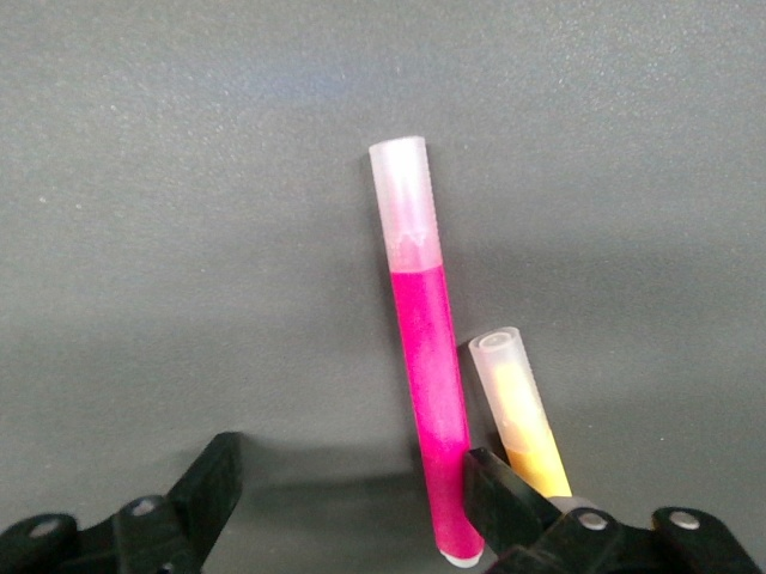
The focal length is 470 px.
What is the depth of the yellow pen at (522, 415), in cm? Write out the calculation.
Physical span ≈ 1.6 cm
Edges: (495, 425), (544, 409)
Apparent span = sqrt((544 - 495)^2 + (425 - 409)^2) = 52 px
Distance = focal length * physical span / apparent span = 470 * 1.6 / 52 = 14.5 cm
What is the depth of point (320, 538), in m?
0.155
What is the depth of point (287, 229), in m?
0.135
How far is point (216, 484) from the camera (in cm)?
13.2
